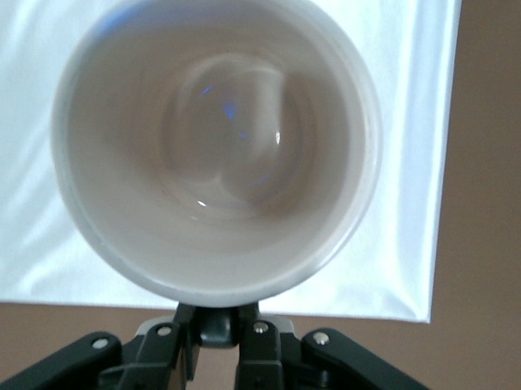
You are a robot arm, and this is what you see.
Give me the width of the white mug, please. Answer in cm.
roughly 10.6 cm

I'd like the distance from the camera to the white mug. Answer in cm.
roughly 19.3 cm

